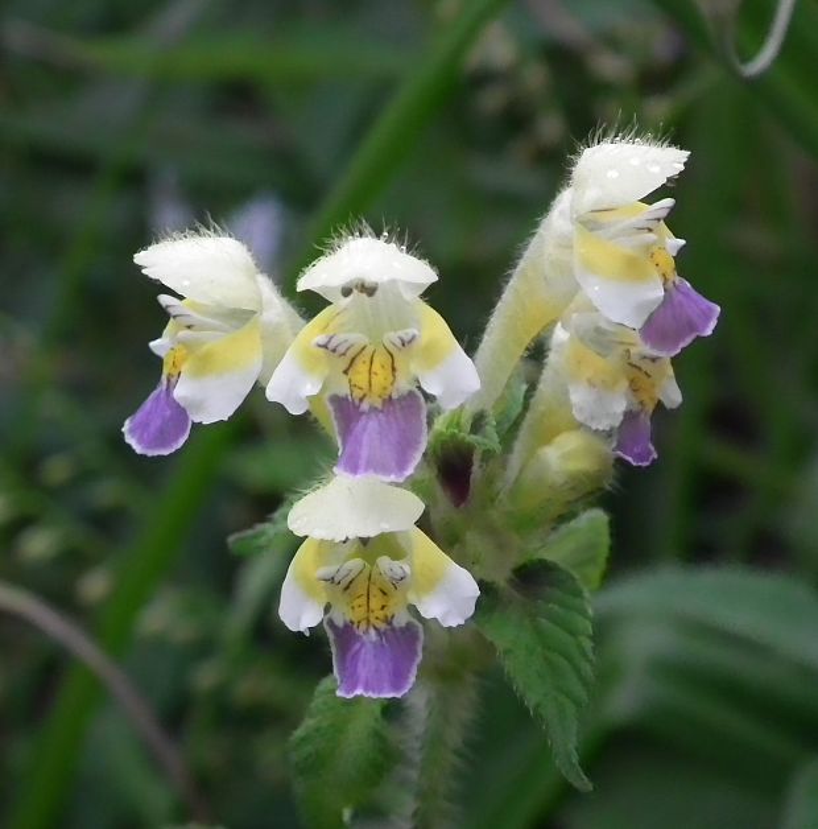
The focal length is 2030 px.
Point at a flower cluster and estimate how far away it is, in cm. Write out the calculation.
Pixel: (420, 370)
Edge pixels: (151, 454), (678, 275)
Span in pixels = sqrt((678 - 151)**2 + (454 - 275)**2) = 557 px
True span ~ 5.7 cm
Depth = focal length * true span / span in pixels = 2030 * 5.7 / 557 = 20.8 cm
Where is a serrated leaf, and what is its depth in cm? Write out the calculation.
Pixel: (545, 651)
Edge pixels: (527, 564), (579, 788)
Span in pixels = sqrt((579 - 527)**2 + (788 - 564)**2) = 230 px
True span ~ 2.4 cm
Depth = focal length * true span / span in pixels = 2030 * 2.4 / 230 = 21.2 cm
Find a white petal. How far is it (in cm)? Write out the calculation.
Pixel: (367, 268)
Edge pixels: (305, 271), (430, 267)
Span in pixels = sqrt((430 - 305)**2 + (271 - 267)**2) = 125 px
True span ~ 1.3 cm
Depth = focal length * true span / span in pixels = 2030 * 1.3 / 125 = 21.1 cm
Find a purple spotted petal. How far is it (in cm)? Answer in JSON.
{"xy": [380, 436], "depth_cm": 19.5}
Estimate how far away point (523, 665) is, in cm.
20.6
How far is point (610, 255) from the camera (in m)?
0.206
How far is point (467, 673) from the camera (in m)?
0.226
